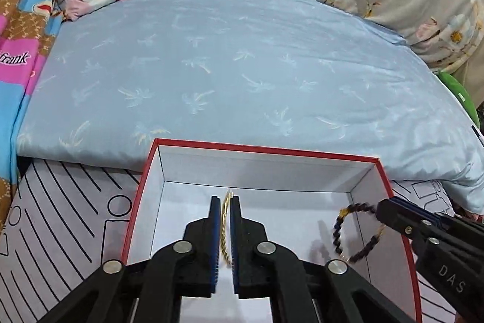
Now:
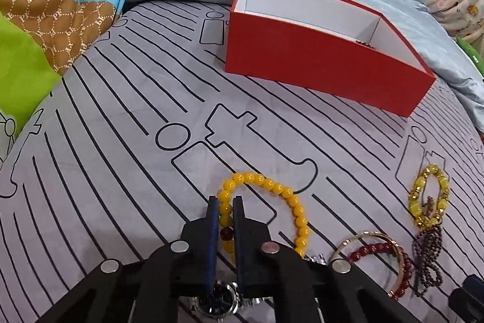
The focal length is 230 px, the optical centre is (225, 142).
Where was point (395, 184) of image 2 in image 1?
out of view
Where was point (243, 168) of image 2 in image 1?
out of view
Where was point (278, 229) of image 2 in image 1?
out of view
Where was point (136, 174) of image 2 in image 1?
out of view
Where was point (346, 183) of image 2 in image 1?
out of view
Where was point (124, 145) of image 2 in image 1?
out of view
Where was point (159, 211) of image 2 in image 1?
out of view
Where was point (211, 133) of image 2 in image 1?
out of view
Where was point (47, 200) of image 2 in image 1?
out of view
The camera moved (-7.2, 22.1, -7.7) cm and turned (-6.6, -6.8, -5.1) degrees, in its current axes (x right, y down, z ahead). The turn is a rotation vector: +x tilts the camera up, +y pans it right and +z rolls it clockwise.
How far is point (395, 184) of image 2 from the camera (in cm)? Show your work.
In image 1: out of view, so can't triangulate
Depth by eye ≈ 15.8 cm
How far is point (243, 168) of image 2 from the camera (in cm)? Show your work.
In image 1: out of view, so can't triangulate
Depth by eye ≈ 15.9 cm
